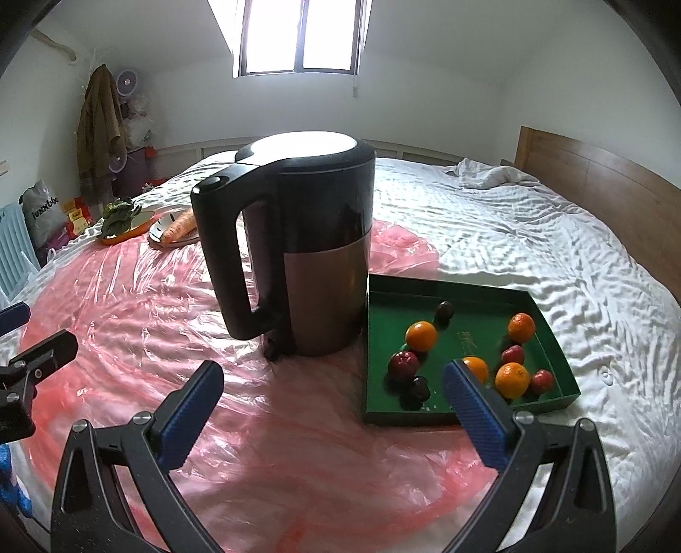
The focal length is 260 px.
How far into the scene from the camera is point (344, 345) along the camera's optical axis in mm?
320

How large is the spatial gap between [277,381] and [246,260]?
0.235m

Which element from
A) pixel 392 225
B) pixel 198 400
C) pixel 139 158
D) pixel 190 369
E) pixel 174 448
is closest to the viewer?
pixel 174 448

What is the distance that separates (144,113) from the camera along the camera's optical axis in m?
1.420

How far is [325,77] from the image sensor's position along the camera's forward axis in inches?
57.52

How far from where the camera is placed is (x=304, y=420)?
224mm

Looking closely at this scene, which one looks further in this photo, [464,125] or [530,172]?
[464,125]

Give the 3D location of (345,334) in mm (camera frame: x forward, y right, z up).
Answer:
(311, 14, -60)

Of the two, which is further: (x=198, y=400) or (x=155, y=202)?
(x=155, y=202)

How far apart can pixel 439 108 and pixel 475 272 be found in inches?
70.12

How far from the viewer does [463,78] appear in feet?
4.381

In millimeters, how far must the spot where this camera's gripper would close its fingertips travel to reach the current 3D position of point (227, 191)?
117

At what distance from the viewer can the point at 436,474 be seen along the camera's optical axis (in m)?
0.170

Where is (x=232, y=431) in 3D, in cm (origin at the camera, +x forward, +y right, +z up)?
(19.8, -9.2, -13.4)

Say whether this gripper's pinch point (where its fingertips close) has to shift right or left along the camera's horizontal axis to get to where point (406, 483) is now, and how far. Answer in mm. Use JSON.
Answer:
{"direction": "right", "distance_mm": 59}

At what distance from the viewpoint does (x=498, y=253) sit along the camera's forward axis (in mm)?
518

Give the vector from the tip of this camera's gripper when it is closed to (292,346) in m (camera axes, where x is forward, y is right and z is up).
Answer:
(0.170, -0.049, -0.036)

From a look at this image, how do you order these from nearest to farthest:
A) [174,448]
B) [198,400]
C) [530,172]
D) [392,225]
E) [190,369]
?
[174,448] < [198,400] < [190,369] < [392,225] < [530,172]

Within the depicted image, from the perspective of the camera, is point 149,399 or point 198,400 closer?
point 198,400

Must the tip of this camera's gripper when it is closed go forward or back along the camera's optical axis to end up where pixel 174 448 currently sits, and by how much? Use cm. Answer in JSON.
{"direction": "back", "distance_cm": 6.9}

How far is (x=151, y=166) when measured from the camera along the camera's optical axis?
1.777 m

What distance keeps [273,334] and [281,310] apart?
4.6cm

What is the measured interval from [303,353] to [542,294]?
46.7cm

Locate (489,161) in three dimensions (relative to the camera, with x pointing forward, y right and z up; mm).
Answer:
(1713, 1290, 1020)

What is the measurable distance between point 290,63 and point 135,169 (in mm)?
1516

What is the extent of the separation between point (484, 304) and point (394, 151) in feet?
5.811

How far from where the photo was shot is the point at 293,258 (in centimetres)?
22.5
